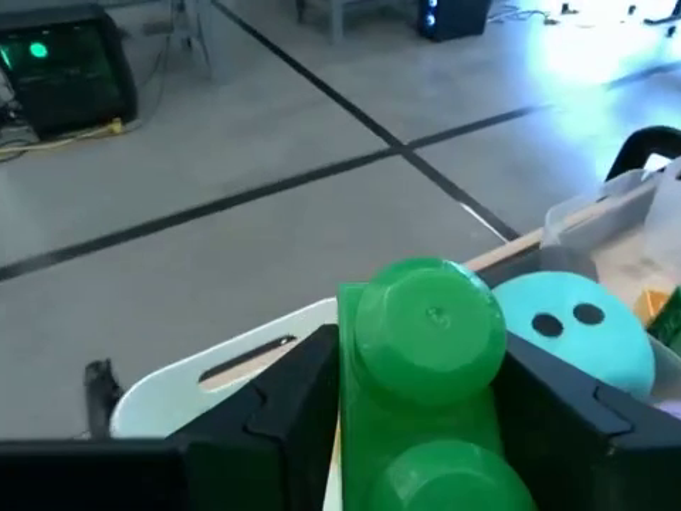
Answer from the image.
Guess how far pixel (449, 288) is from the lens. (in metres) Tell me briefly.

Pixel (449, 288) appears at a camera distance of 0.080 metres.

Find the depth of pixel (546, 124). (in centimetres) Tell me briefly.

The distance from the camera to pixel (546, 124) is 242.8 centimetres.

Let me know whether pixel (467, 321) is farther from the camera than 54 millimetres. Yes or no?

yes

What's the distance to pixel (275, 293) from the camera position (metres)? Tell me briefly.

Pixel (275, 293) appears at a camera distance of 1.587 metres.

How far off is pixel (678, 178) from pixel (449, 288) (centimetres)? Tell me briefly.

The real-world distance between pixel (449, 288) and pixel (678, 178) is approximately 42.0 centimetres.

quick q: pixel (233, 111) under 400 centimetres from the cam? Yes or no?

yes

